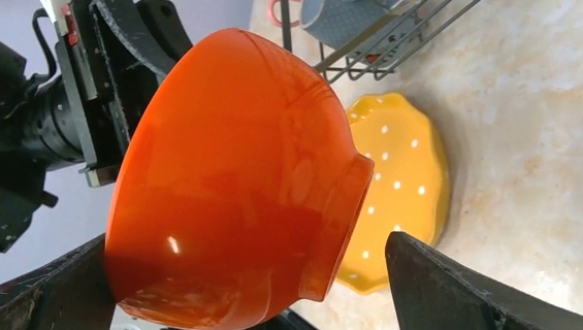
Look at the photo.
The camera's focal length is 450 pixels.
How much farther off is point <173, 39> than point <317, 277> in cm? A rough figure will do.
11 cm.
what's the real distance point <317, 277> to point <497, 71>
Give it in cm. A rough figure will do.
29 cm.
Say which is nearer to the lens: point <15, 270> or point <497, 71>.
Point <497, 71>.
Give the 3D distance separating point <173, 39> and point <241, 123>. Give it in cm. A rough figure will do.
14 cm.
